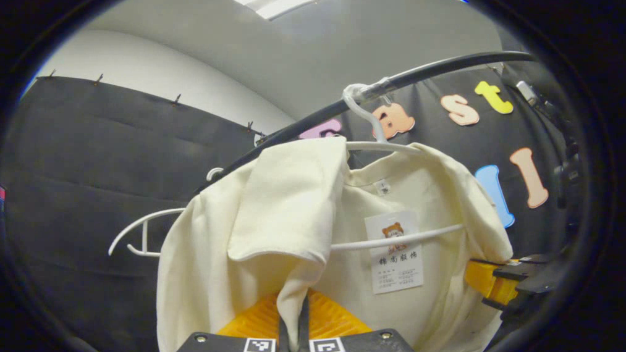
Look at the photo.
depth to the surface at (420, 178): 0.20 meters.
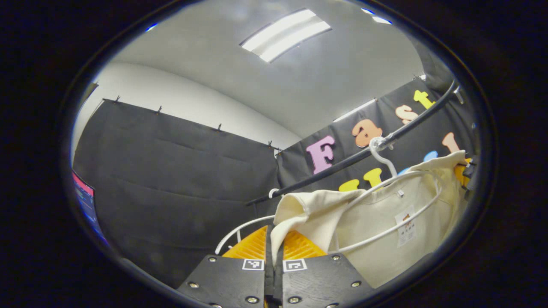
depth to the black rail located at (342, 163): 0.27 meters.
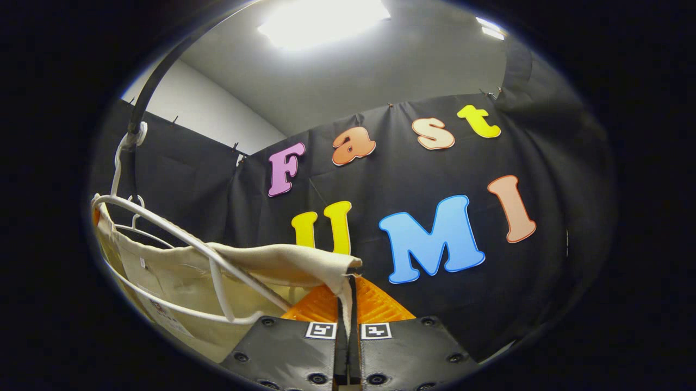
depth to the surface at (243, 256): 0.12 meters.
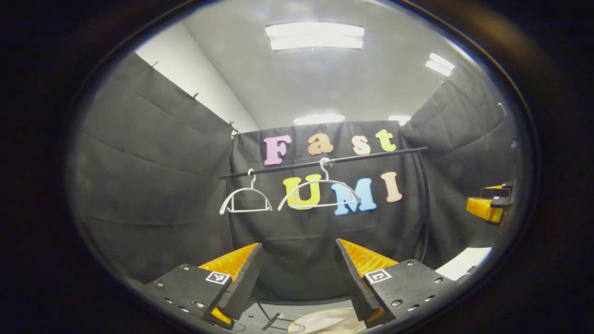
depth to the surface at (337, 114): 2.82 meters.
